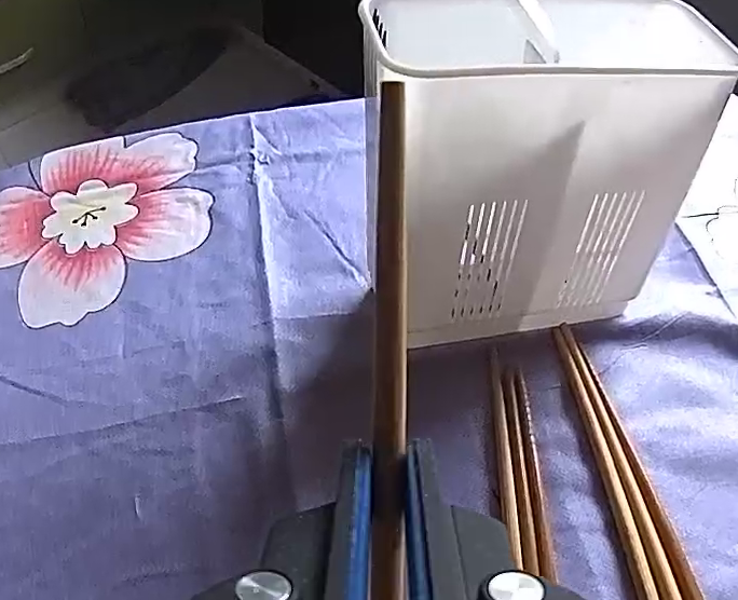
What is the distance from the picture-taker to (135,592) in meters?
0.246

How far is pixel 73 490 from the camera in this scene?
0.901 feet

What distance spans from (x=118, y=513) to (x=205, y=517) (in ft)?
0.134

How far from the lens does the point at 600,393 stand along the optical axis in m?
0.307

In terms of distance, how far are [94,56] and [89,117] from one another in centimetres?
19.4

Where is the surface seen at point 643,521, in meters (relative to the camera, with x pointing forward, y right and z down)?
(0.263, 0.120, 0.098)

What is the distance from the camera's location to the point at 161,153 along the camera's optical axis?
425mm

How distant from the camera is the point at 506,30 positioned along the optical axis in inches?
9.97

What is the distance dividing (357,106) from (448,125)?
25.6 centimetres

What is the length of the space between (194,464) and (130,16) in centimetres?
176.0

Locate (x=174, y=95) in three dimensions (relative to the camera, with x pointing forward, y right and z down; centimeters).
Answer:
(173.6, -54.4, -56.8)

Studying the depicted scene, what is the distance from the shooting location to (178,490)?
0.277 m

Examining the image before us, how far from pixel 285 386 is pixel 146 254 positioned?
0.409 ft

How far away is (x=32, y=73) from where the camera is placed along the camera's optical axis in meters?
1.597

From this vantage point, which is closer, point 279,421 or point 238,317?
point 279,421

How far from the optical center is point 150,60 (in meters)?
1.792

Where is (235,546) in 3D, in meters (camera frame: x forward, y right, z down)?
(0.262, -0.056, 0.103)

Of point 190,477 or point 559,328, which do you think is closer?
point 190,477

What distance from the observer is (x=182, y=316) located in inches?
13.31

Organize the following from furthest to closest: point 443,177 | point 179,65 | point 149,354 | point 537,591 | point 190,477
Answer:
point 179,65, point 149,354, point 190,477, point 443,177, point 537,591

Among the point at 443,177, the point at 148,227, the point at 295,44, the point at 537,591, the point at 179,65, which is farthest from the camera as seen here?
the point at 179,65

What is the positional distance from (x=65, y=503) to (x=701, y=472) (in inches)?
11.71

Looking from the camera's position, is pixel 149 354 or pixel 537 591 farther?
pixel 149 354
